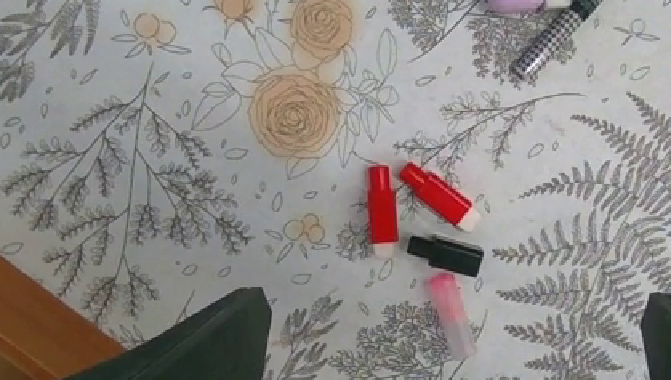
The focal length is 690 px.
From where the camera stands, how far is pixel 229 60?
0.32 meters

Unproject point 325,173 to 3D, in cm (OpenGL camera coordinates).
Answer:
(-0.3, 0.7, -31.6)

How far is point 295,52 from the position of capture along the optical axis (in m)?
0.31

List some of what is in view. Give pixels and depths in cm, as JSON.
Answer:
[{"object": "table", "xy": [26, 16], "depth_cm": 32.2}, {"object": "pen caps", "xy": [444, 254], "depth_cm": 30.2}]

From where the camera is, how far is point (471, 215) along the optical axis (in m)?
0.30

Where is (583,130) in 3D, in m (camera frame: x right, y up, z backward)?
(0.114, 0.028, -0.303)

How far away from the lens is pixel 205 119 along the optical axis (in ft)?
1.05

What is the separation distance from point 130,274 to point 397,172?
5.05 inches

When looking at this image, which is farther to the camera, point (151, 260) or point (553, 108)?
point (151, 260)

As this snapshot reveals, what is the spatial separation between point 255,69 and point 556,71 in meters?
0.13

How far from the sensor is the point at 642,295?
308 millimetres

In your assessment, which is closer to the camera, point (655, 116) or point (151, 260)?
point (655, 116)

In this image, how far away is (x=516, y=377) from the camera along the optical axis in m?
0.32

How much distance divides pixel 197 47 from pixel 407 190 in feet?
0.36

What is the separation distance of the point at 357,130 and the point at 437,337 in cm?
10.3

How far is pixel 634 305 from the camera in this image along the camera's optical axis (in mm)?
308

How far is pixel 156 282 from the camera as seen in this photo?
0.33 metres
